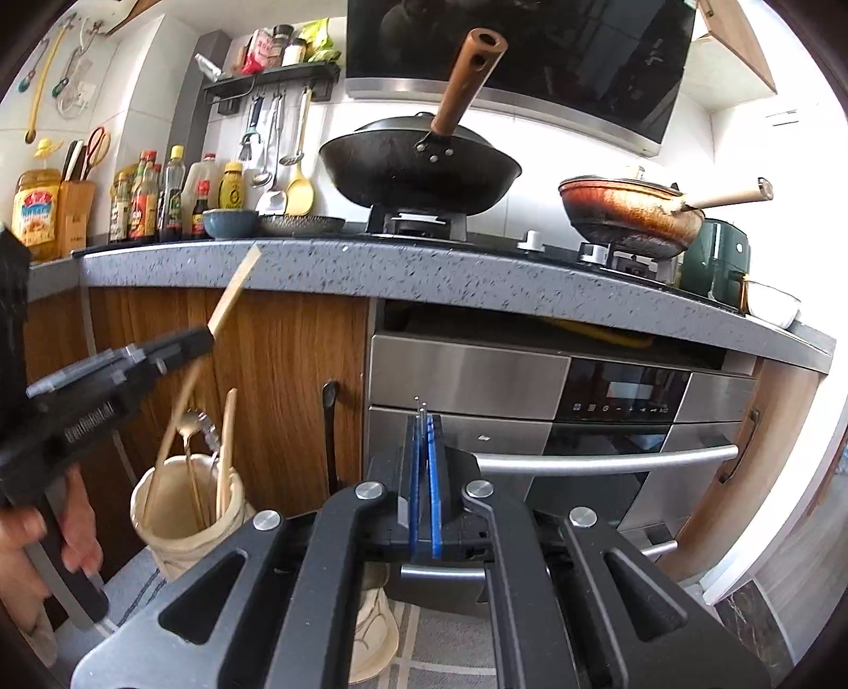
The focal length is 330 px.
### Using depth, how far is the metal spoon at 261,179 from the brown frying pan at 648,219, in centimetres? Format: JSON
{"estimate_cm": 89.4}

